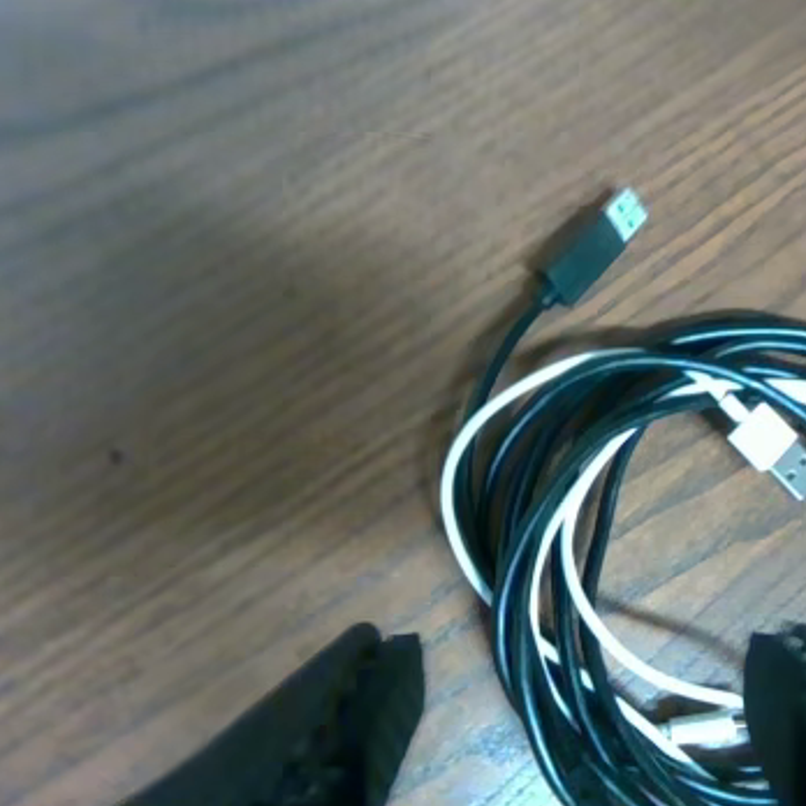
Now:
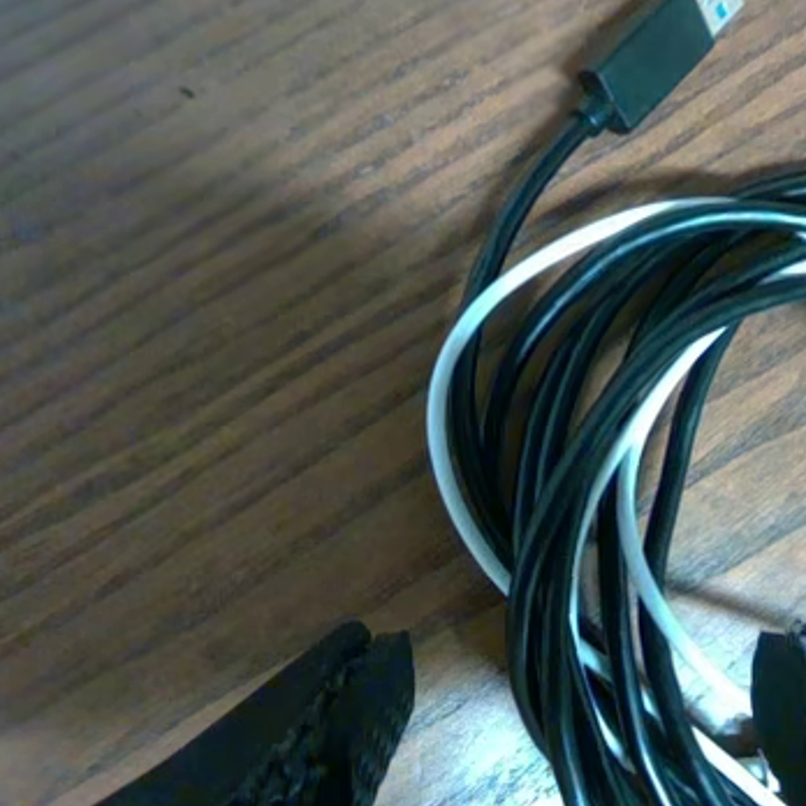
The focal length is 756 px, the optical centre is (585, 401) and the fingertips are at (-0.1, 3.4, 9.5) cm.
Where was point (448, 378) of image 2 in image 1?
[454, 469]
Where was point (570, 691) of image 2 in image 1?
[533, 672]
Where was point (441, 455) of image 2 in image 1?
[450, 518]
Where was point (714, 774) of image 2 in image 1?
[632, 731]
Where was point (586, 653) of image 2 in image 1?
[545, 648]
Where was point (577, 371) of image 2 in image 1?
[537, 462]
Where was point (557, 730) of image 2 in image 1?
[523, 699]
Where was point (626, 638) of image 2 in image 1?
[569, 635]
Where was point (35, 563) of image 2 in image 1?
[194, 593]
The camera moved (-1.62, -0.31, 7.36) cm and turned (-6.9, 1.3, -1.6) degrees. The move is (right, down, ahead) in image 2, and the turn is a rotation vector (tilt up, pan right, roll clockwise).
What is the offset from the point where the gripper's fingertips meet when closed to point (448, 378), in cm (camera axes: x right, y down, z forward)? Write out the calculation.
Match in image 1: (454, 469)
Lens distortion: small, but the shift is too small to rely on once the turn is undone
Depth ≈ 13.0 cm
Right of the camera = (x - centre x) * depth / focal length = (448 - 585) * 13.0 / 756 = -2.4 cm
Down from the camera = (y - centre y) * depth / focal length = (378 - 401) * 13.0 / 756 = -0.4 cm
From the fingertips = (right, down, depth) - fingertips = (-2.4, -0.4, 13.0) - (-0.1, 3.4, 9.5) = (-2.3, -3.8, 3.5) cm
Between the fingers? no
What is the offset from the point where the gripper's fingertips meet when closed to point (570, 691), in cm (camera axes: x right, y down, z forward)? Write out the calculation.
Match in image 1: (533, 672)
Lens distortion: small
With the camera's turn undone = (533, 672) rotated by (6.9, -1.3, 1.6) degrees = (512, 572)
Shift in y = 572 - 691 = -119 px
Pixels from centre = 572 - 401 = 171 px
Depth = (focal length * move down - pixels from centre * move ahead) / shift = (756 * (-0.31) - 171 * 7.36) / (-119) = (-234.36 - 1258.56) / (-119) = -1492.92 / (-119) = 12.5 cm
Right of the camera = (x - centre x) * depth / focal length = (570 - 585) * 12.5 / 756 = -0.2 cm
Down from the camera = (y - centre y) * depth / focal length = (691 - 401) * 12.5 / 756 = 4.8 cm
From the fingertips = (right, down, depth) - fingertips = (-0.2, 4.8, 12.5) - (-0.1, 3.4, 9.5) = (-0.1, 1.4, 3.0) cm
Between the fingers? no
